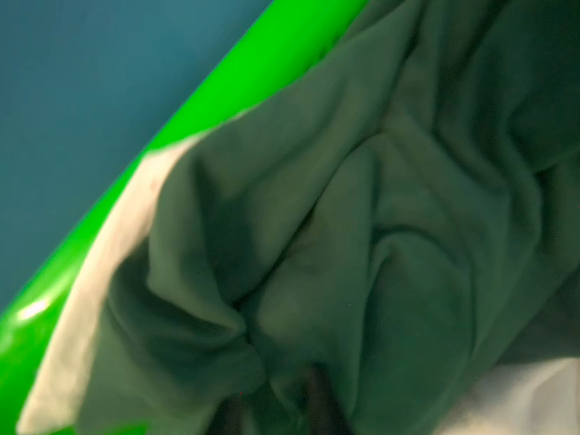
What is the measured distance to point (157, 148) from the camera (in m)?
0.098

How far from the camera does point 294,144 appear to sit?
0.096m

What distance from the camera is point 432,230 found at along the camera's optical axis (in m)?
0.106

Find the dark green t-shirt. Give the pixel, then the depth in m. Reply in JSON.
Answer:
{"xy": [380, 207], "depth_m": 0.105}

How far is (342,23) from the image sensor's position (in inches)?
4.28

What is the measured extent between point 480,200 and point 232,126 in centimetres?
10.4

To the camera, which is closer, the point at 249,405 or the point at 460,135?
the point at 249,405

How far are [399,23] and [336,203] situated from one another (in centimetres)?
7.2

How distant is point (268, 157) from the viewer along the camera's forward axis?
0.095 meters

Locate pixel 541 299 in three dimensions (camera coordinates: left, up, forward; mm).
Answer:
(-106, -32, 110)

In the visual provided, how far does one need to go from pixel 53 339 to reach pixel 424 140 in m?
0.168

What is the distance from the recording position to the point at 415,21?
107mm

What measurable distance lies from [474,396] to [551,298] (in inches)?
2.03

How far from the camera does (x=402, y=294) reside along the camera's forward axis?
103mm

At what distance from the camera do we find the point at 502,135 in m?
0.109

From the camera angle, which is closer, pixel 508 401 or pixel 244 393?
pixel 244 393

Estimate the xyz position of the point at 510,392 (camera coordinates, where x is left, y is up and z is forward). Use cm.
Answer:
(-9.4, -7.0, 10.9)
